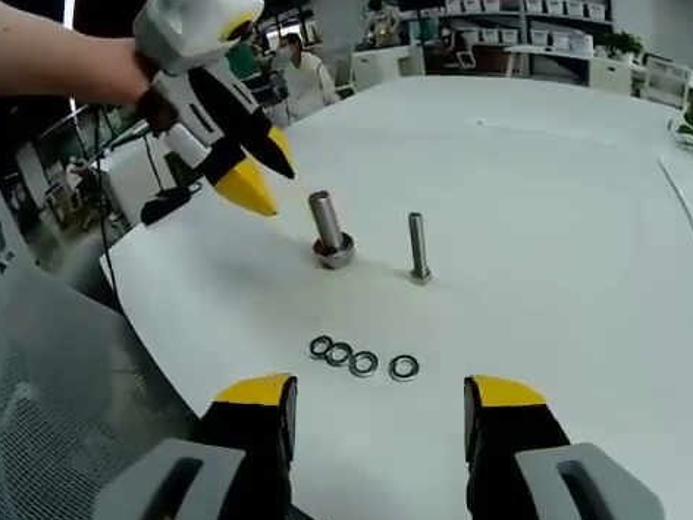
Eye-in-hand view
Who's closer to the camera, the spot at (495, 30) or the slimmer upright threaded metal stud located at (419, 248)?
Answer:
slimmer upright threaded metal stud located at (419, 248)
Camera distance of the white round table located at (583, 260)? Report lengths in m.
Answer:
0.209
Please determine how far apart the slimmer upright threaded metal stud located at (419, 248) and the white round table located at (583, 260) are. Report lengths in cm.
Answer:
14.9
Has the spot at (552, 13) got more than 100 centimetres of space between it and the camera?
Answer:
Yes.
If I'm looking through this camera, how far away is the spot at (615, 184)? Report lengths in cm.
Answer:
27.2
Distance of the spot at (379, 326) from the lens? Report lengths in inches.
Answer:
8.7
